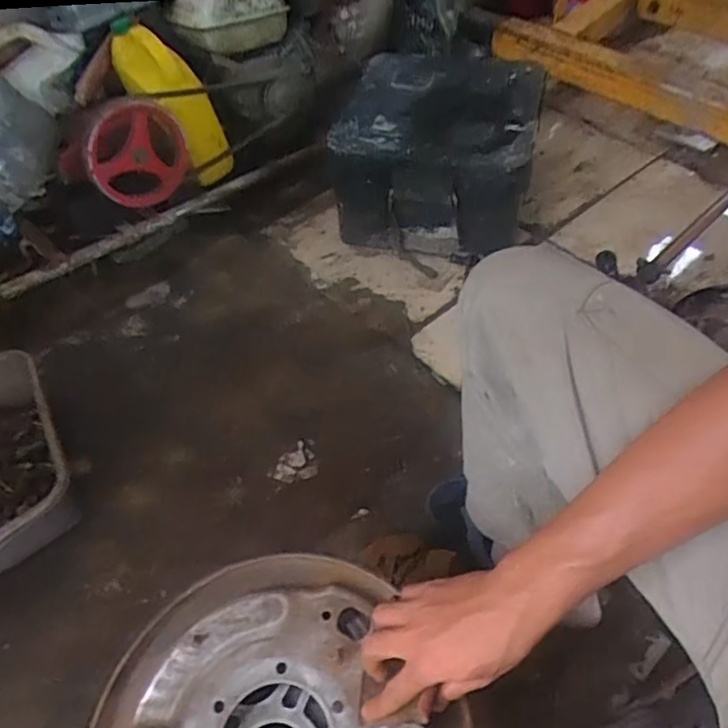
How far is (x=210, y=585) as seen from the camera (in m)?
0.561

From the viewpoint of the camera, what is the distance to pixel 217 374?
3.467 ft

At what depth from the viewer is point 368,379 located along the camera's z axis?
40.61 inches

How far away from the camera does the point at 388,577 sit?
2.578 ft

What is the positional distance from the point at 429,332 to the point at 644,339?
0.667 meters

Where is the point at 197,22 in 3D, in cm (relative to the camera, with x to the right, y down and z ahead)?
(-28.9, -59.2, 104.0)

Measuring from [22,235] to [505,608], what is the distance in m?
1.073

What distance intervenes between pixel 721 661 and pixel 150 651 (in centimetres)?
45.4

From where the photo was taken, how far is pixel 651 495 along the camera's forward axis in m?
0.375

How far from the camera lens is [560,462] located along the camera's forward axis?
0.506 meters

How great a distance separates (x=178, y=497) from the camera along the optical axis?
2.971 ft

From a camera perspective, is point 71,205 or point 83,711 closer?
point 83,711

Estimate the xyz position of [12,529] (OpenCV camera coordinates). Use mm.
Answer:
(-458, 216, 781)

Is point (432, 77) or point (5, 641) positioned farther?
point (432, 77)

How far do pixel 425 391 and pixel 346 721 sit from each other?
58.5cm

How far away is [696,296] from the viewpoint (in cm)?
83.7

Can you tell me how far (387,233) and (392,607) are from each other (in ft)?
2.831

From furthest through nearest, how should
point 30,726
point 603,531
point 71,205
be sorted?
point 71,205, point 30,726, point 603,531

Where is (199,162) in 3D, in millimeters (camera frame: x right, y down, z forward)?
(-312, -382, 1139)

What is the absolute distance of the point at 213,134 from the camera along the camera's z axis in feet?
3.586

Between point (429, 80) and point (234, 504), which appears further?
point (429, 80)

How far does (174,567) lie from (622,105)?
1322 mm

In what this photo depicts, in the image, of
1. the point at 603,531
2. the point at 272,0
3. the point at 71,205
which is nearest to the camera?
the point at 603,531
